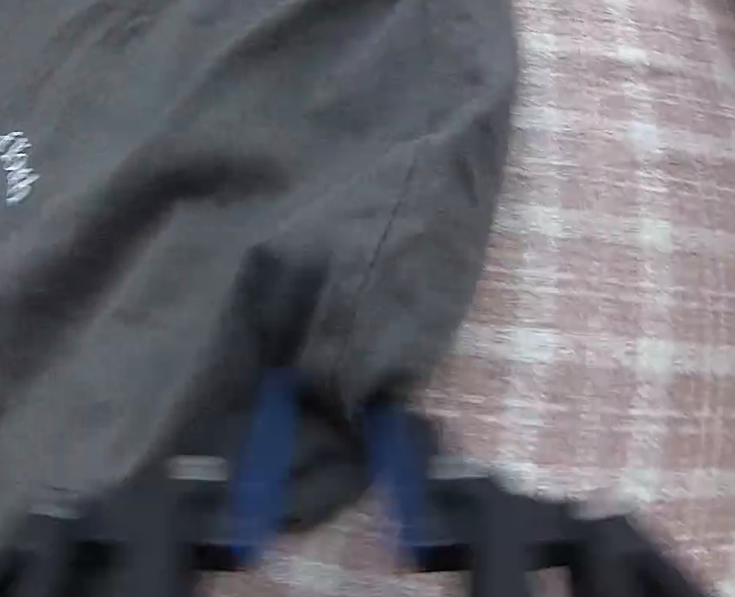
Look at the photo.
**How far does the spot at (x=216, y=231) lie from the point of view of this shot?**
15.8 cm

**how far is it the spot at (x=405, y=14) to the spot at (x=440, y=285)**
11.5 cm

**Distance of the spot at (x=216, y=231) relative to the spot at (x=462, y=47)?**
11.4 cm

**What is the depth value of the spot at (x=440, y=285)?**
13.3 cm

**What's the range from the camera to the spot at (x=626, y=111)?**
15.1 cm

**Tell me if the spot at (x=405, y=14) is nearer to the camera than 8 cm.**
no

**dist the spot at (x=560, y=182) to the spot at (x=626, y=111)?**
4.4 cm

